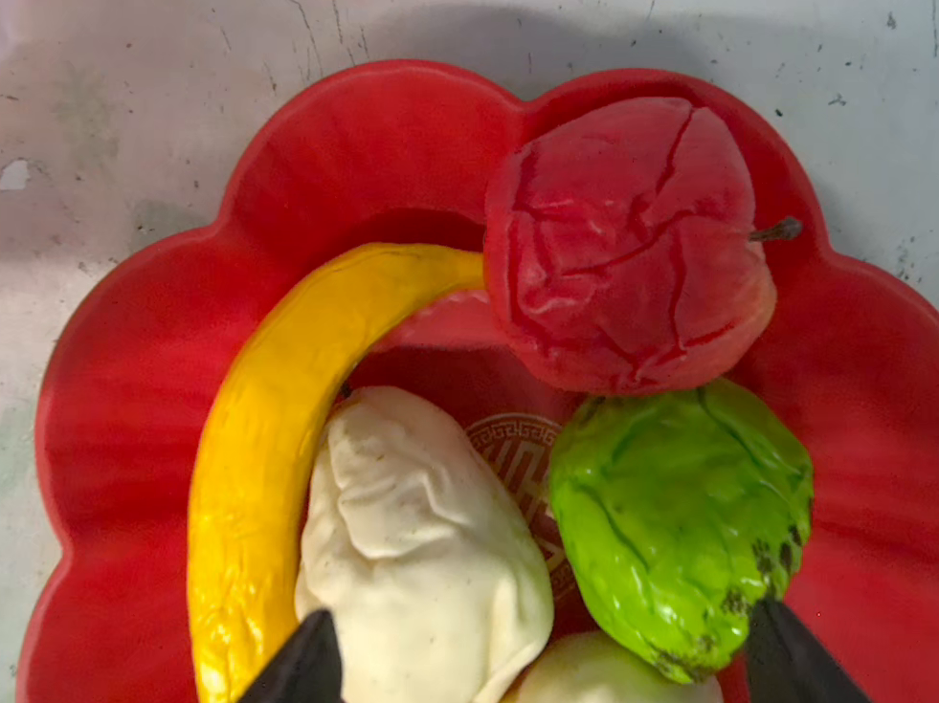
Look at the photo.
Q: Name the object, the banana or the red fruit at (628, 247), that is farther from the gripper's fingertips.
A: The banana.
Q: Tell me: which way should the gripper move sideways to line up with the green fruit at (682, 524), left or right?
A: Right.
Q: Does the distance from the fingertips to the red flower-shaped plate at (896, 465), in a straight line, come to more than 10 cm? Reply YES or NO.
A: YES.
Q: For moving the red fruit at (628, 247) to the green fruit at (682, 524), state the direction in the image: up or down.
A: Down.
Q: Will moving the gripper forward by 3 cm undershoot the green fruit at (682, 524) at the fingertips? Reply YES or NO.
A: YES.
